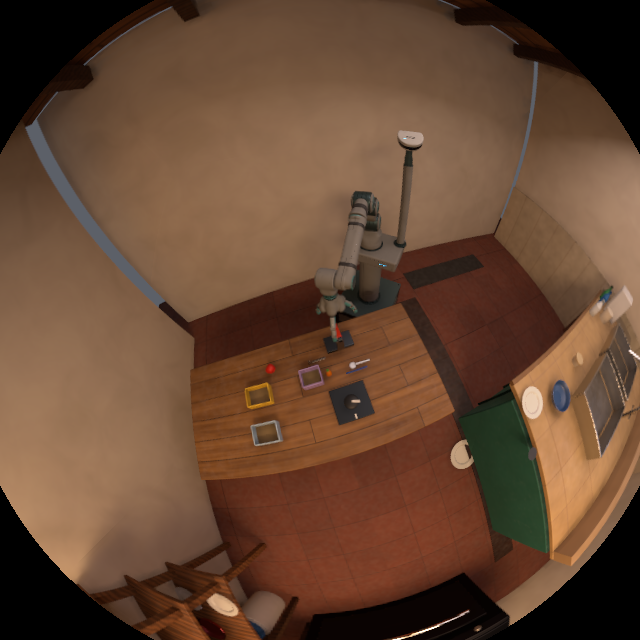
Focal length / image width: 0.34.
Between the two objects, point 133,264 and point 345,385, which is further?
point 133,264

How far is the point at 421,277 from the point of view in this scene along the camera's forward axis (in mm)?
2268

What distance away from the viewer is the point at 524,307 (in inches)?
72.58

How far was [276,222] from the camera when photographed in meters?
1.775

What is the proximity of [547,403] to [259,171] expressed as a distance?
2.445 metres

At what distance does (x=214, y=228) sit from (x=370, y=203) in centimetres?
140.7

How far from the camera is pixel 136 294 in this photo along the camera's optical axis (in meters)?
1.442

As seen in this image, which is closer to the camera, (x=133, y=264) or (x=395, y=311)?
(x=395, y=311)

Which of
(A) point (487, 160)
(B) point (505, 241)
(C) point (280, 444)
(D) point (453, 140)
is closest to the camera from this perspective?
(C) point (280, 444)

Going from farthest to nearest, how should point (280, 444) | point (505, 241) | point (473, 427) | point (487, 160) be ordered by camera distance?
point (505, 241) > point (487, 160) > point (473, 427) > point (280, 444)

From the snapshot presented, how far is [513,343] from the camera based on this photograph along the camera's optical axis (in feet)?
5.488

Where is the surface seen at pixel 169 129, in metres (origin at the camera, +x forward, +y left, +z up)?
(0.806, 1.027, 1.300)

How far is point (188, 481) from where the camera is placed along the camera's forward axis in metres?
1.242

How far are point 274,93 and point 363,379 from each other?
189.1 centimetres

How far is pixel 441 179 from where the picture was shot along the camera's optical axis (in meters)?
1.700

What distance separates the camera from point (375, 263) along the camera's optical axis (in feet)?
4.347

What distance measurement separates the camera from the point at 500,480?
83.0 cm

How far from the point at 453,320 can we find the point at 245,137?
2452 mm

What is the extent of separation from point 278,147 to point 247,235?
0.836 meters

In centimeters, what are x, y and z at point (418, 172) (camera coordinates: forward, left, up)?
(161.3, -95.4, 142.9)

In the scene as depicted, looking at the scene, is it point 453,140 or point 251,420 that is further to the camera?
point 453,140

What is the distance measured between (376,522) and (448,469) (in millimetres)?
721

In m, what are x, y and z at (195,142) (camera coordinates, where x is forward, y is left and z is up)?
(0.975, 0.870, 1.240)
